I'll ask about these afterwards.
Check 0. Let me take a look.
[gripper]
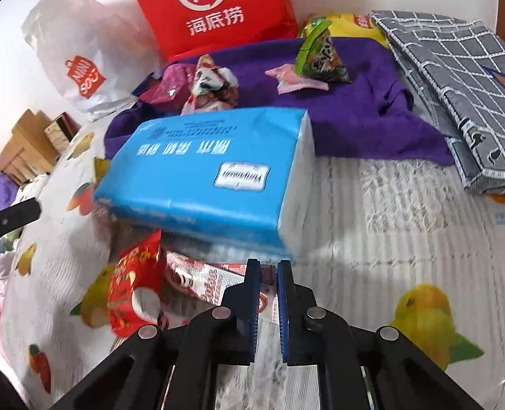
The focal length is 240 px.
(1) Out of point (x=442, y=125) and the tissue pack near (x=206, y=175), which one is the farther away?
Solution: Point (x=442, y=125).
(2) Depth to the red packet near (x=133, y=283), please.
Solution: 12.3 centimeters.
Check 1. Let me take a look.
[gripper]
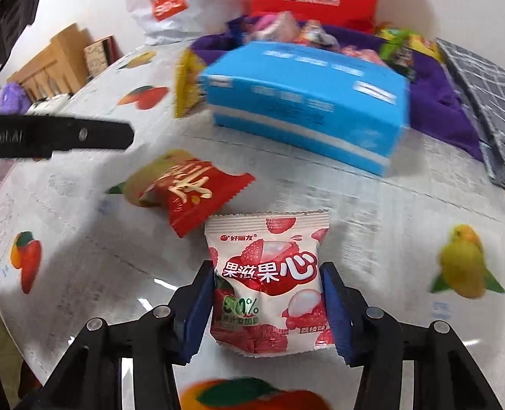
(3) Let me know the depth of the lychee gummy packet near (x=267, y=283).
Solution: 10.2 centimeters.
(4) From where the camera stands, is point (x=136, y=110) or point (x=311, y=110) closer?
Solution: Point (x=311, y=110).
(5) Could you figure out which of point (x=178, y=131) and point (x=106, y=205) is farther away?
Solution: Point (x=178, y=131).
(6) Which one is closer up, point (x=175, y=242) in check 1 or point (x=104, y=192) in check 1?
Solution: Point (x=175, y=242) in check 1.
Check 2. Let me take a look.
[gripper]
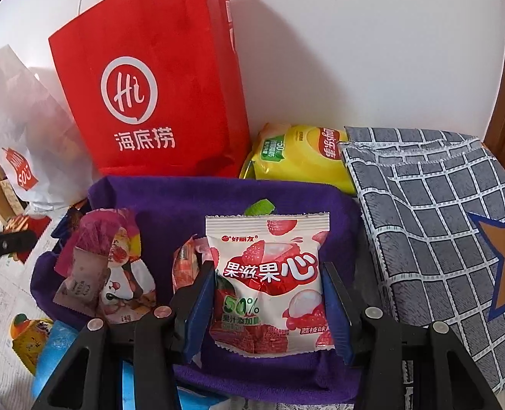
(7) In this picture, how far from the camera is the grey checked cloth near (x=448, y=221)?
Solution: 19.3 centimeters.
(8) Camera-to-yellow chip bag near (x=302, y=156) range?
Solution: 27.5 centimeters.
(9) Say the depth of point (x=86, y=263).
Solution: 16.7 centimeters.
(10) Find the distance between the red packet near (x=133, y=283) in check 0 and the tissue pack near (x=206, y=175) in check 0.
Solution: 7.8 centimeters.
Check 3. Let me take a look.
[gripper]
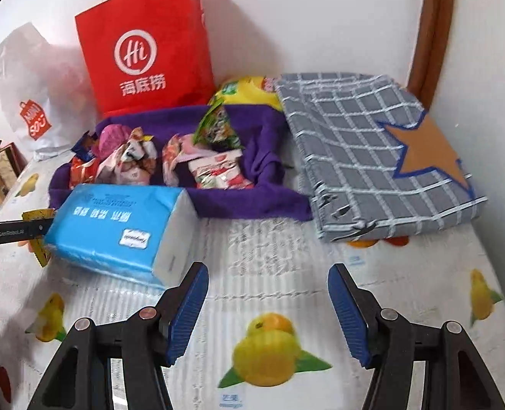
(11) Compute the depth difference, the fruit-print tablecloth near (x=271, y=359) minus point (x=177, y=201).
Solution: -4.3 centimeters.
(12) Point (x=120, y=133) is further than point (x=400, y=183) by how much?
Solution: 4.9 centimeters.
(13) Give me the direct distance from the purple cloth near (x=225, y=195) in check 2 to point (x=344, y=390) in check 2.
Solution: 22.7 centimeters.
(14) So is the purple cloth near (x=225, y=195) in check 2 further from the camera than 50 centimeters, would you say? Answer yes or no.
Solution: No.
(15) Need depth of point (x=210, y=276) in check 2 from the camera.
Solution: 10.2 centimeters.
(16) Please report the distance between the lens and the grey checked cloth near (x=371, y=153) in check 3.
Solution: 28.5 centimeters.
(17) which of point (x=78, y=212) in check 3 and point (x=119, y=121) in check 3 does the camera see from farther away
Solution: Point (x=119, y=121) in check 3.
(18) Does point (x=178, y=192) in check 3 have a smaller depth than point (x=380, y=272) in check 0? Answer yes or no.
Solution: No.
